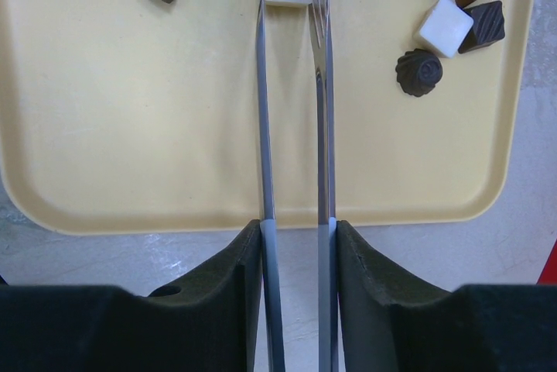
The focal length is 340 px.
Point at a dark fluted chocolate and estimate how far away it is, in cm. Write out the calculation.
Pixel: (418, 69)
Opposite edges: (405, 54), (432, 89)
Span in the image = sqrt((432 - 405)**2 + (89 - 54)**2) = 44 px
True span ~ 2.8 cm
Depth = focal length * true span / span in the image = 340 * 2.8 / 44 = 21.6 cm
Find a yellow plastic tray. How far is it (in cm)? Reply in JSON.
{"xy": [122, 75], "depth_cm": 18.1}
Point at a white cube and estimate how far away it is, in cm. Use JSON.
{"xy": [445, 26], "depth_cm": 20.0}
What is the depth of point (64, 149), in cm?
18.2
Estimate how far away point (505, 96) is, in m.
0.23
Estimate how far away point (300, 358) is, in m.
0.25
